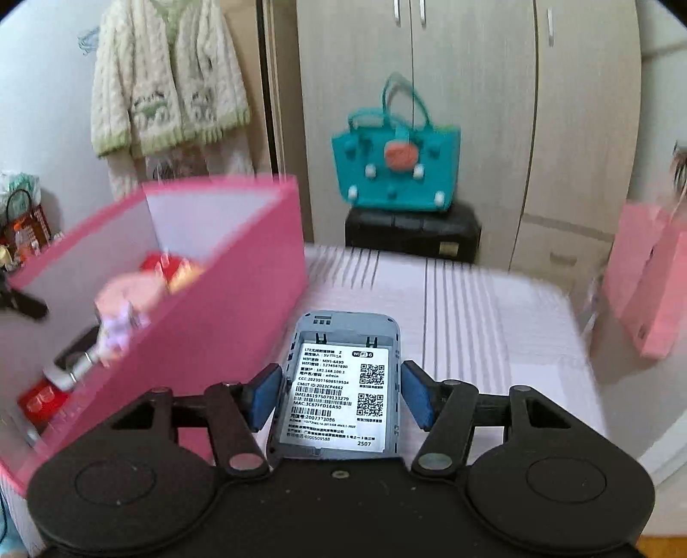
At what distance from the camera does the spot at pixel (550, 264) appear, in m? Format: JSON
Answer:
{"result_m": 0.901}
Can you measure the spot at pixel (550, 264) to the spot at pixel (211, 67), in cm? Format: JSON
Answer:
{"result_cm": 135.2}
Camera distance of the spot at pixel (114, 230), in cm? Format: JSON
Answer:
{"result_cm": 28.7}
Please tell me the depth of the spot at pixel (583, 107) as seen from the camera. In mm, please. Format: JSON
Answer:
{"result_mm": 580}
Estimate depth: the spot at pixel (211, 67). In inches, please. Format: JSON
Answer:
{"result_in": 33.4}
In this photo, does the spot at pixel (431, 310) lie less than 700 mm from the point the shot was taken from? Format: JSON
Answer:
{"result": true}
